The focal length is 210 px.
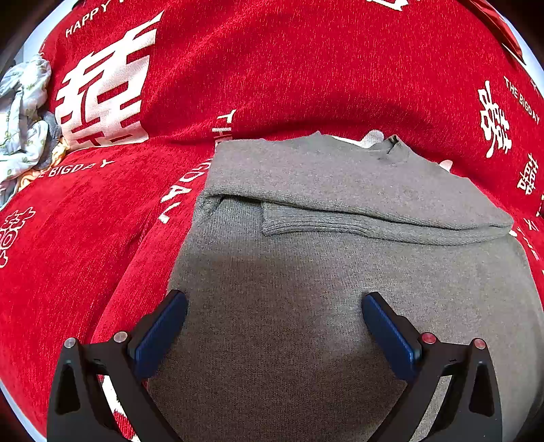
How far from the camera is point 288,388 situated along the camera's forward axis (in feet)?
0.250

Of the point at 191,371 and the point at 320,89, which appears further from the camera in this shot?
the point at 320,89

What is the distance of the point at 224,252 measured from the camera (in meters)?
0.130

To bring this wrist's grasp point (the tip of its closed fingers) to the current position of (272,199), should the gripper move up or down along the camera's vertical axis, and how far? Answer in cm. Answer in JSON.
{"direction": "up", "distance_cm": 5.9}

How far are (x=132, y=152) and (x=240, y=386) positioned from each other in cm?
38.8

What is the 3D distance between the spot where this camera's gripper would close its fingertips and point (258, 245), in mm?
28

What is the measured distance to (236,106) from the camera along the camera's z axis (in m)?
0.284

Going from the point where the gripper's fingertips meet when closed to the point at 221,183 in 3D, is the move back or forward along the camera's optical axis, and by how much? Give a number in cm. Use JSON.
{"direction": "forward", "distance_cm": 3.5}

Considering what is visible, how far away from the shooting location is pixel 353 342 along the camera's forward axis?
92 millimetres

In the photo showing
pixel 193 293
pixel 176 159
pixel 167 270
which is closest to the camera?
pixel 193 293

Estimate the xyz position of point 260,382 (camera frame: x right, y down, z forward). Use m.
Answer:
(-0.006, 0.068, 0.078)

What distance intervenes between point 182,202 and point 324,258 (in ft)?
0.519

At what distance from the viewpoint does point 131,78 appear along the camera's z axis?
24.0 cm

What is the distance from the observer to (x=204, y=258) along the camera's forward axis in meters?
0.125

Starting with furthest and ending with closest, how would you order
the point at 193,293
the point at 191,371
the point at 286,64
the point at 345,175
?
the point at 286,64, the point at 345,175, the point at 193,293, the point at 191,371

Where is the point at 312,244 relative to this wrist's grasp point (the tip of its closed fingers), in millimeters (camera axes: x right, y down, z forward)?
(26, -27, 7)

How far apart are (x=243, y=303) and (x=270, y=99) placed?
288 millimetres

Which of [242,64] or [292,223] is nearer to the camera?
[292,223]

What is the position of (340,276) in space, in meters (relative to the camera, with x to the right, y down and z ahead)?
(0.040, 0.027, 0.120)

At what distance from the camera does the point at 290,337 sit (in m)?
0.095

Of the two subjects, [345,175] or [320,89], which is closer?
[345,175]

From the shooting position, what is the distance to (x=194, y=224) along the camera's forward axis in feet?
0.477

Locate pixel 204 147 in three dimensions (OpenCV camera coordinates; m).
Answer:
(-0.120, -0.149, 0.331)

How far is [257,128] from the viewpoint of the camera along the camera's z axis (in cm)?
30.6

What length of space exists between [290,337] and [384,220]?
11.3 centimetres

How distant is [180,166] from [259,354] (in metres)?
0.289

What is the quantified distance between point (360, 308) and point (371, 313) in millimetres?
12
